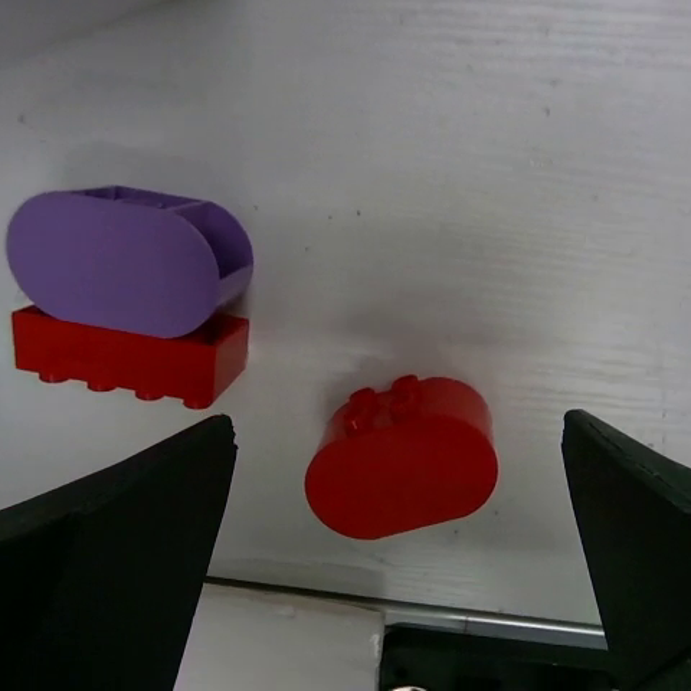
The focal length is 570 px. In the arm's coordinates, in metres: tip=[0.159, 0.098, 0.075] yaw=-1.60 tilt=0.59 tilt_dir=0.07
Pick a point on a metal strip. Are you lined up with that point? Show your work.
Metal strip: pixel (429, 621)
Where the gripper would land: (413, 360)
Gap right in the image ≈ 0.005 m
Gap up in the image ≈ -0.123 m
Image right, in the arm's axes = (cos(yaw), sin(yaw)) = (cos(-1.60), sin(-1.60)) = (-0.029, -1.000)
Image up, in the arm's axes = (-sin(yaw), cos(yaw)) = (1.000, -0.029)
Move = gap right * image right + gap up * image up = 0.005 * (-0.029, -1.000) + (-0.123) * (1.000, -0.029) = (-0.123, -0.001) m
Target = tip + move = (0.159, 0.098) + (-0.123, -0.001) = (0.036, 0.097) m
Distance to move = sqrt((-0.123)^2 + (-0.001)^2) = 0.123 m
Lined up (within 0.02 m)? 0.123 >= 0.02, so no
